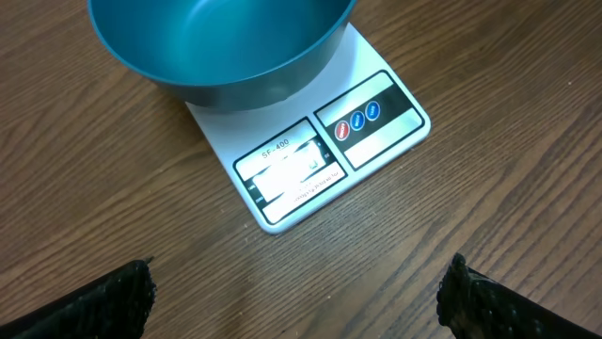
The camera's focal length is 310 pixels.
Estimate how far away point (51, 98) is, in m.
0.28
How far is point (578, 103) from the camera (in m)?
0.25
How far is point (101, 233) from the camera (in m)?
0.24
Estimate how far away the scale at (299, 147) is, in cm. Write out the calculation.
Actual span ≈ 15.2 cm
Edges: (227, 172), (392, 69)
Apparent span = √((392 - 227)² + (172 - 69)²) = 195 px
Depth = focal length × actual span / apparent span = 310 × 15.2 / 195 = 24.2 cm
